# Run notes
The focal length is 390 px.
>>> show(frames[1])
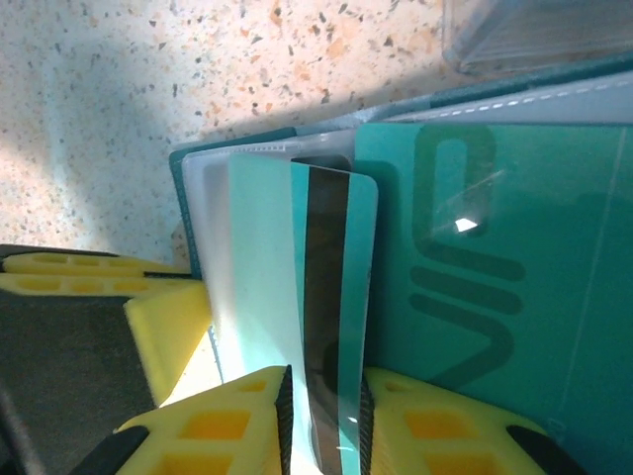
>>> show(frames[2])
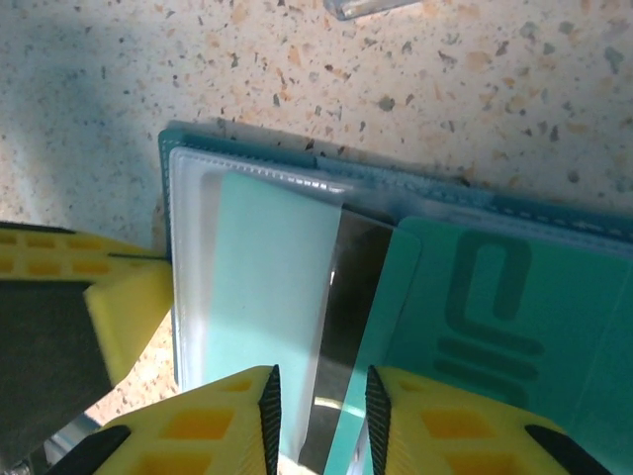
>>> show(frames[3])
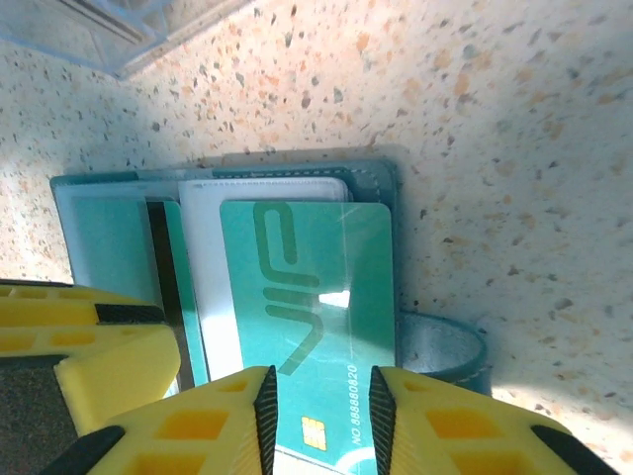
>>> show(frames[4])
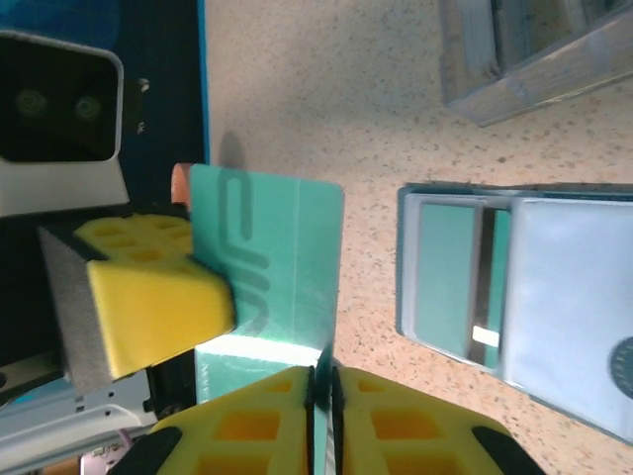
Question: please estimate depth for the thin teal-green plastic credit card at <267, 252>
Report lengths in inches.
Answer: 3.8 inches

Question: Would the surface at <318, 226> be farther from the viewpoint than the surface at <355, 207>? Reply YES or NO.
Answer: NO

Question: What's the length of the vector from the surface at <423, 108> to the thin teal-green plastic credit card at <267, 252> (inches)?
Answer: 7.4 inches

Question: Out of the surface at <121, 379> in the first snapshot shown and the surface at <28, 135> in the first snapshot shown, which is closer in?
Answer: the surface at <121, 379> in the first snapshot shown

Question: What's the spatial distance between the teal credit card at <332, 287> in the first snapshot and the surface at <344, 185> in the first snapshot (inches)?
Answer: 0.9 inches

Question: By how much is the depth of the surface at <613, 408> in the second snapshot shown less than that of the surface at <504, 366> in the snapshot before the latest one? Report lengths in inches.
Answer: 0.8 inches

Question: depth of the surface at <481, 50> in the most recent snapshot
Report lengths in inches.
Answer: 5.6 inches

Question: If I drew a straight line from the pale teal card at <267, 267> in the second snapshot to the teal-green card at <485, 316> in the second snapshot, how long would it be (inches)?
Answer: 2.3 inches

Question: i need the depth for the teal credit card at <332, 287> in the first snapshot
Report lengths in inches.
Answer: 3.4 inches

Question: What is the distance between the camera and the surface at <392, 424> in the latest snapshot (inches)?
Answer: 2.7 inches

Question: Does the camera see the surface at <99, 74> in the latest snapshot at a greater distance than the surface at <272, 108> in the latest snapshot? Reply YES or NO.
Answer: NO

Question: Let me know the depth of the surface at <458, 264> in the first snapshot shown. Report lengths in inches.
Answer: 2.8 inches

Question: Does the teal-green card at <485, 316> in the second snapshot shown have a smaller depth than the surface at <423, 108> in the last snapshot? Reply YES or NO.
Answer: YES

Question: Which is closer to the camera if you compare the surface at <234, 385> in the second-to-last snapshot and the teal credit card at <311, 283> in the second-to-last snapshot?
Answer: the surface at <234, 385> in the second-to-last snapshot

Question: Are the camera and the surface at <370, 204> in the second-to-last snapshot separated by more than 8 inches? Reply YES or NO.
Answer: NO

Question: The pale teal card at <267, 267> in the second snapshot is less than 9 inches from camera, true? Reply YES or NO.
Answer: YES

